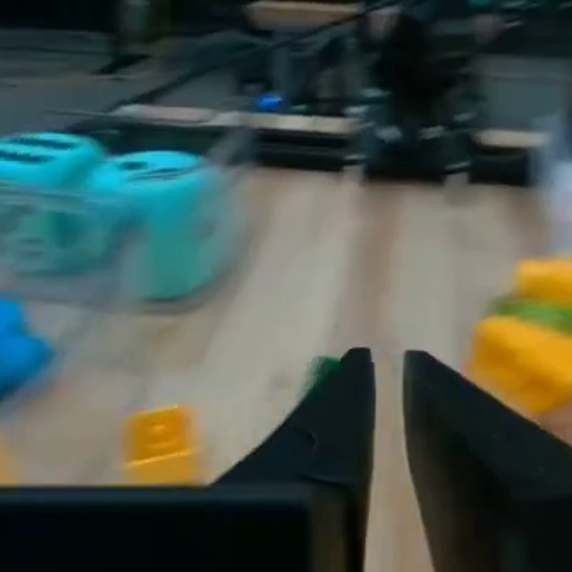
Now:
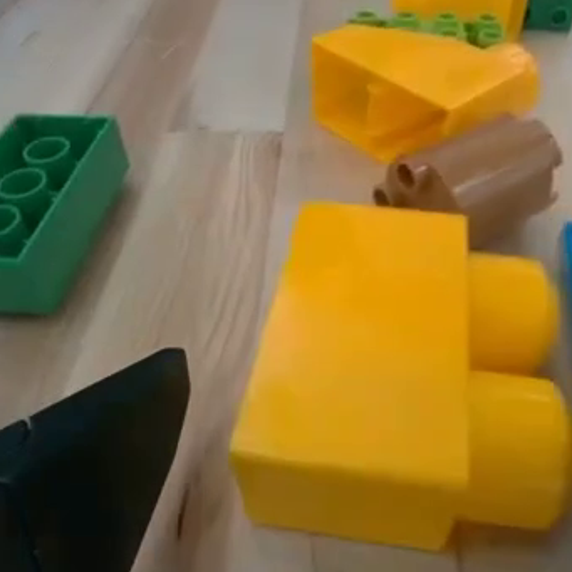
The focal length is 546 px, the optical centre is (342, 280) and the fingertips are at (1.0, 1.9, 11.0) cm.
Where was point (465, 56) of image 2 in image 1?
[566, 347]
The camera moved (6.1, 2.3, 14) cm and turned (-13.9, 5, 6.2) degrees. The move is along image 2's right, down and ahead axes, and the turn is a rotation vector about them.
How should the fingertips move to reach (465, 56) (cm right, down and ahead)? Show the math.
Match in image 1: (566, 347)
Lens distortion: small
Without the rotation = (566, 347) rotated by (13.9, -5, -6.2) degrees = (512, 193)
Parallax in y = 193 - 56 = 137 px
Pixels from centre = 193 - 280 = -87 px
Depth = (focal length · move down - pixels from centre · move ahead) / parallax = (546 · 2.3 - (-87) · 14) / 137 = (1255.8 - (-1218)) / 137 = 2473.8 / 137 = 18.1 cm
Right of the camera = (x - centre x) · depth / focal length = (465 - 342) · 18.1 / 546 = 4.1 cm
Down from the camera = (y - centre y) · depth / focal length = (56 - 280) · 18.1 / 546 = -7.4 cm
From the fingertips = (right, down, depth) - fingertips = (4.1, -7.4, 18.1) - (1.0, 1.9, 11.0) = (3.1, -9.3, 7.1) cm
Between the fingers? no
